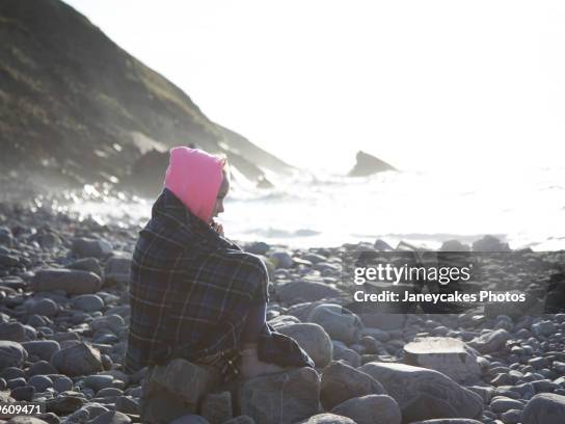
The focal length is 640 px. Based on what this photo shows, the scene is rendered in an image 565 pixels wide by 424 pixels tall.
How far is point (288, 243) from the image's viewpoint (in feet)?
44.9

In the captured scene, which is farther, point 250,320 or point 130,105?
point 130,105

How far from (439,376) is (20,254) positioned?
6.51m

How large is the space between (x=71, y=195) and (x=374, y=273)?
67.8ft

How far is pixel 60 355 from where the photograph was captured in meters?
4.44

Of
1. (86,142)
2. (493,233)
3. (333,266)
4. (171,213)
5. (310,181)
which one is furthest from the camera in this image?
(310,181)

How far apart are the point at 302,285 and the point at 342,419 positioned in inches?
147

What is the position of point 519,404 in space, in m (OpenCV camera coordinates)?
(1.36, 1.11, 3.66)

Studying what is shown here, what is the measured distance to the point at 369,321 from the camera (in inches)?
226

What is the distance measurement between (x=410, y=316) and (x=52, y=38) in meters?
51.1

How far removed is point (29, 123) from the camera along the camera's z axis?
34.7m

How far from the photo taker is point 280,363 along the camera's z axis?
11.1 ft

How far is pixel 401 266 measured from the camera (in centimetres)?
746

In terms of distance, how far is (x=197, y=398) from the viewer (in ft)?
10.9

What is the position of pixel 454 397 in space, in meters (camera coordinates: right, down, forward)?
(0.94, 1.02, 3.50)

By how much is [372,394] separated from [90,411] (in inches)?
61.8

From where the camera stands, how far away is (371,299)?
613cm

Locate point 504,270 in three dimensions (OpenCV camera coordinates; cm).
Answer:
(265, 70, 762)

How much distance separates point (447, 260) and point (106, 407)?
5435 millimetres

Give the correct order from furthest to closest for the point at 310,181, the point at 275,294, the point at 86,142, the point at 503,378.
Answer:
the point at 310,181 > the point at 86,142 > the point at 275,294 > the point at 503,378

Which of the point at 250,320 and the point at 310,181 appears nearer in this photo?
the point at 250,320

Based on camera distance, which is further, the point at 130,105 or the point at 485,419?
the point at 130,105

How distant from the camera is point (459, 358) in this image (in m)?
4.20
